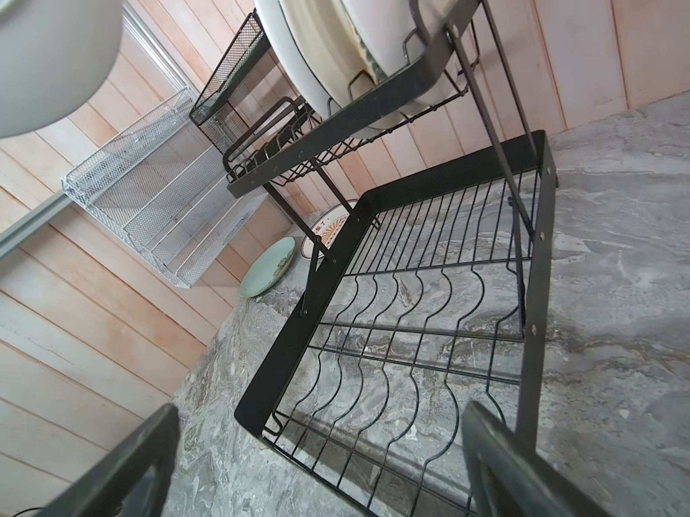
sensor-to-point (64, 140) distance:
57.5 cm
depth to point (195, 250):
65.1 cm
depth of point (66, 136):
57.8 cm
